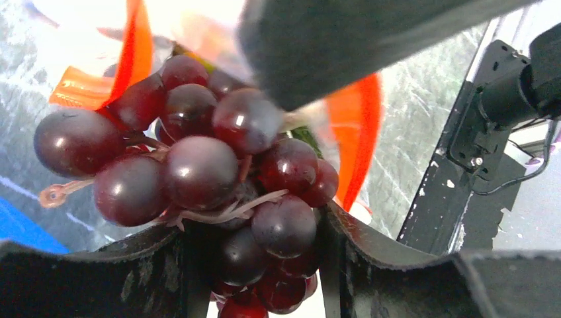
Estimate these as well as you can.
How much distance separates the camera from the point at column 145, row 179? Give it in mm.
84

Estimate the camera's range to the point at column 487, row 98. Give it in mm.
355

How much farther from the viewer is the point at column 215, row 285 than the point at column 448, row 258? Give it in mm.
73

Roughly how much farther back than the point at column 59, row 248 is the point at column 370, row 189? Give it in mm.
72

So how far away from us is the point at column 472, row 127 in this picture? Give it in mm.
365

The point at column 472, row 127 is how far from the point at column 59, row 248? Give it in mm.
481

